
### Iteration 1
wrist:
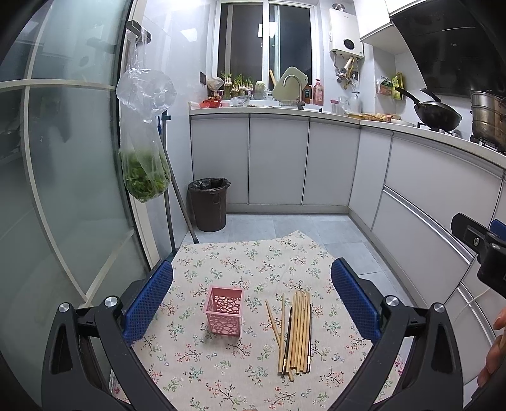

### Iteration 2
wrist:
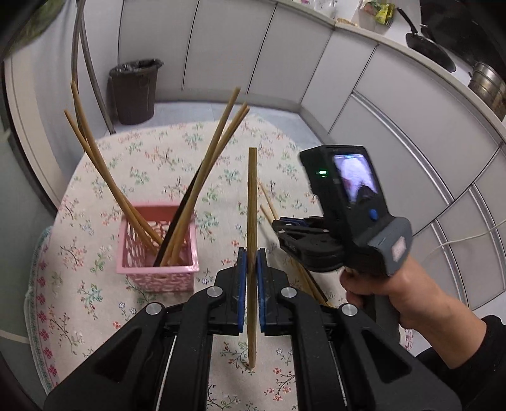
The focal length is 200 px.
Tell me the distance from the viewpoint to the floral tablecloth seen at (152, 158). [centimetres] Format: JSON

{"estimate_cm": 33.7}

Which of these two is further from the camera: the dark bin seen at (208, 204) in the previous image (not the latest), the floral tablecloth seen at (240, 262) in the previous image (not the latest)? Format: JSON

{"estimate": "dark bin"}

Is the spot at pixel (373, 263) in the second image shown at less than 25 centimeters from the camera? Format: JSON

{"estimate": true}

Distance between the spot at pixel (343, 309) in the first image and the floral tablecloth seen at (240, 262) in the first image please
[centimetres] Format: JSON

{"estimate_cm": 35.0}

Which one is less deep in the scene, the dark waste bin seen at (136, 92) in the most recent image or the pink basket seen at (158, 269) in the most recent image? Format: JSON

{"estimate": "pink basket"}

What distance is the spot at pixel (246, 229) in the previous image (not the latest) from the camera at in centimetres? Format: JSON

{"estimate_cm": 132.0}

